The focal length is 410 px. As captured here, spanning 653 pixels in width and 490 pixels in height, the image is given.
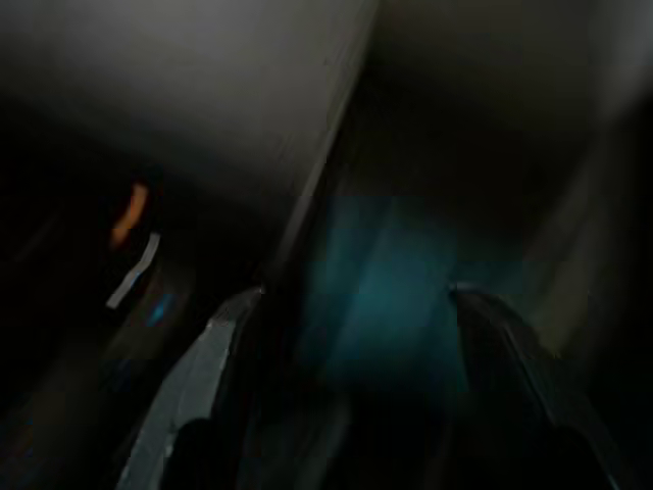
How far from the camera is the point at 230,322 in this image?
0.086m

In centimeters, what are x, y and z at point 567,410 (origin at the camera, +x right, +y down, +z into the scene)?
(4.0, 3.0, 6.8)

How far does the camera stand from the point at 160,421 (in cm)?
6.7

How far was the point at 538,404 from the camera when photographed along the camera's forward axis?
0.069 m

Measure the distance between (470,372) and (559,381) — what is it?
3.0cm

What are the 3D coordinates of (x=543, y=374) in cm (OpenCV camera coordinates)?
(4.0, 2.6, 7.4)

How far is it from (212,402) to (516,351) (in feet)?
0.186

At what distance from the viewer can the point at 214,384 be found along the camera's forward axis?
0.235 feet

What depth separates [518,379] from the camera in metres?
0.075

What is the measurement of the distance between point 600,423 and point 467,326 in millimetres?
37

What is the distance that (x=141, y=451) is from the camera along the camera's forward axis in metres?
0.063

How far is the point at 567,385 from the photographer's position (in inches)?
2.85

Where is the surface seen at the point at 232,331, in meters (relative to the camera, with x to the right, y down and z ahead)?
(-0.018, 0.020, 0.083)

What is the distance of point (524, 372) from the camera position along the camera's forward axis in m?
0.075

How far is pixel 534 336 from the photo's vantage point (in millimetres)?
83
